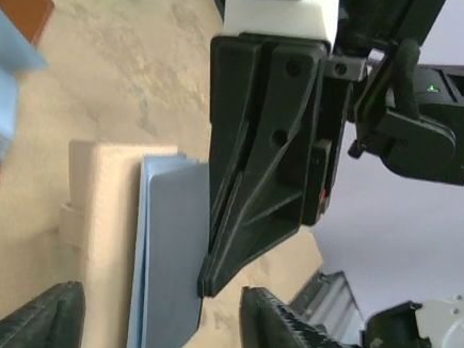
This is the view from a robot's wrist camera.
Seen from the reverse side of a transparent slide of this photo, which side of the brown wallet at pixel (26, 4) is the dark grey card at pixel (179, 188) on: right or left? left
If the dark grey card at pixel (179, 188) were put where the brown wallet is and the brown wallet where the dark grey card at pixel (179, 188) is, would the brown wallet be moving toward the camera? yes
If the brown wallet tows the dark grey card at pixel (179, 188) behind it, which way is the pair heading in the image, right or left? left
Raising the minimum range of a depth filter until one of the dark grey card at pixel (179, 188) or the brown wallet is dropped, which goes first? the dark grey card
